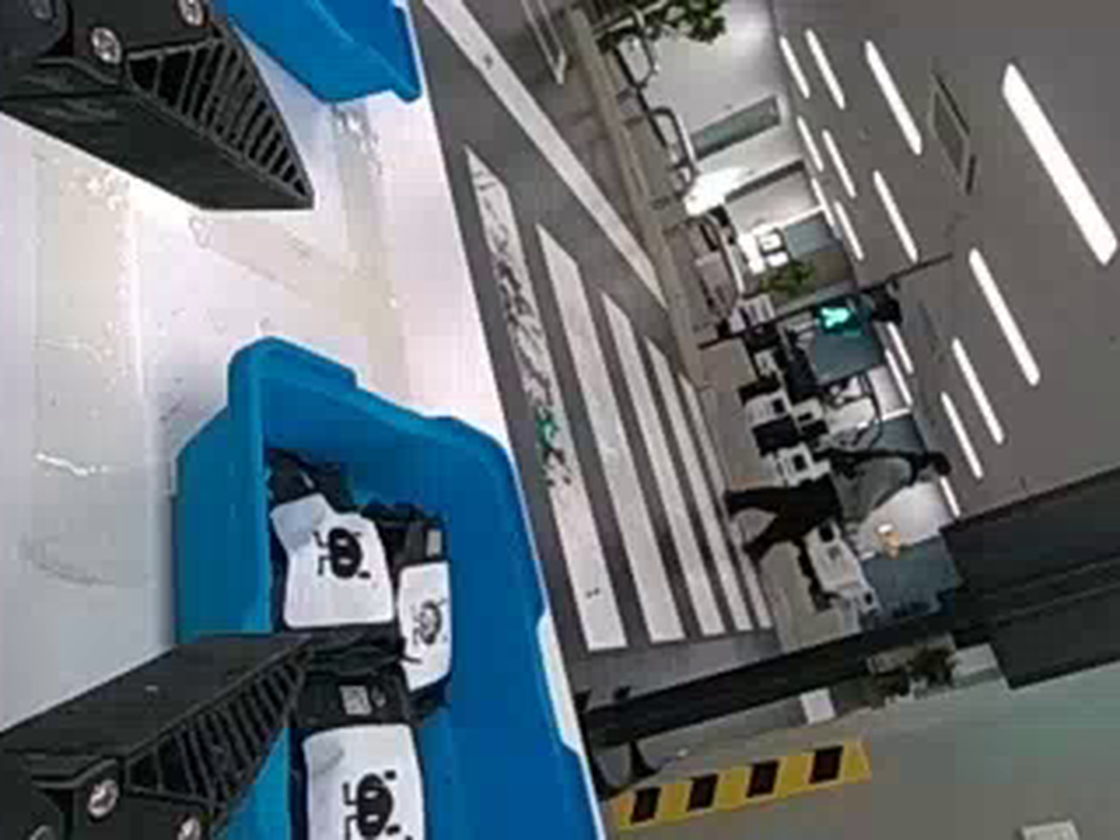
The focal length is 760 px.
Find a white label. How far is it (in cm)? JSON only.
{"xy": [337, 586], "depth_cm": 34.7}
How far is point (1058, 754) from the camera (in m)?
1.950
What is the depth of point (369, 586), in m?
0.362
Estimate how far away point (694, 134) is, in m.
7.589
